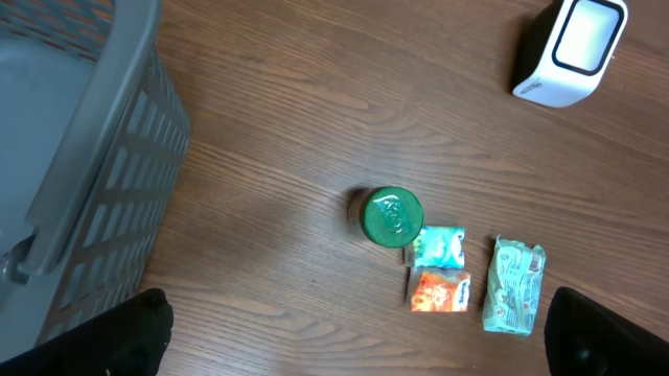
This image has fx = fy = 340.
Operator: What's nearer the camera in this picture, the spot at (x=153, y=327) or the spot at (x=330, y=315)?
Robot: The spot at (x=153, y=327).
Operator: What's nearer the camera in this picture, the spot at (x=366, y=142) or the spot at (x=104, y=33)?
Robot: The spot at (x=104, y=33).
Operator: quick q: the spot at (x=409, y=159) under 20 centimetres from the cam? (yes/no)
Robot: No.
Operator: In this picture, how far from the camera is the spot at (x=364, y=23)? Say it as you would aloud.
Robot: Forty-five centimetres.
Operator: How far off is the spot at (x=338, y=47) from whoever took this picture? Say it as you would aloud.
Robot: Forty-four centimetres.
Operator: Straight-line distance, the spot at (x=364, y=23) to the spot at (x=153, y=327)? Say it as you would aloud.
Robot: Forty-five centimetres.
